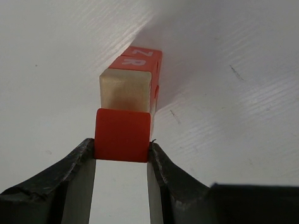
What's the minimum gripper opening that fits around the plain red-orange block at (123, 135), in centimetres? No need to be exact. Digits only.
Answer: 3
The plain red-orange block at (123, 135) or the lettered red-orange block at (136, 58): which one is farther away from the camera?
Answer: lettered red-orange block
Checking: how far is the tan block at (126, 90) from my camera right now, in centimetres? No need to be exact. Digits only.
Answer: 14
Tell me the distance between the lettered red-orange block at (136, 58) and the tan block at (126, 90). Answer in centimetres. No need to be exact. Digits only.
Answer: 4
